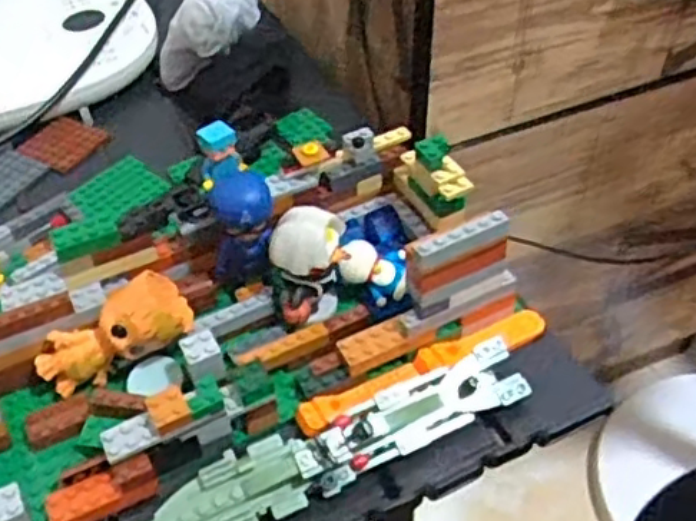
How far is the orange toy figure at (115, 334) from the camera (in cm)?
41.8
